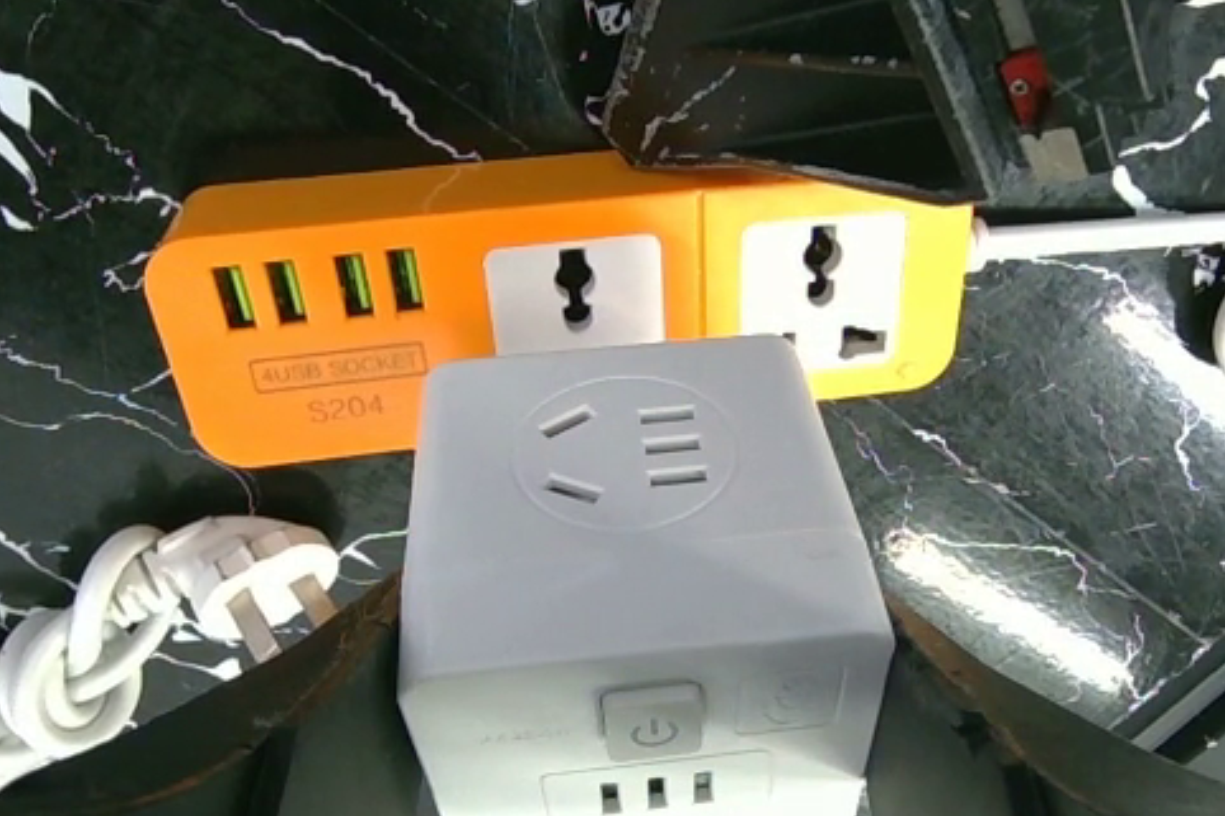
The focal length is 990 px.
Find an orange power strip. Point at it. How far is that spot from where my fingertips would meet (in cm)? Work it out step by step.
Where the fingertips would meet: at (651, 598), depth ≈ 14.9 cm
Orange power strip: at (308, 301), depth ≈ 18.8 cm
Ahead = object depth - fingertip depth = 18.8 - 14.9 = 3.9 cm
Right of the fingertips ≈ -6.6 cm
Down from the fingertips ≈ -5.1 cm
Distance = sqrt(ahead^2 + right^2 + down^2) = sqrt(3.9^2 + (-6.6)^2 + (-5.1)^2) = 9.2 cm
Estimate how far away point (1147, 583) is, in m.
0.309
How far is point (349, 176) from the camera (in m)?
0.198
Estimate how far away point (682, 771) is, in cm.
12.8
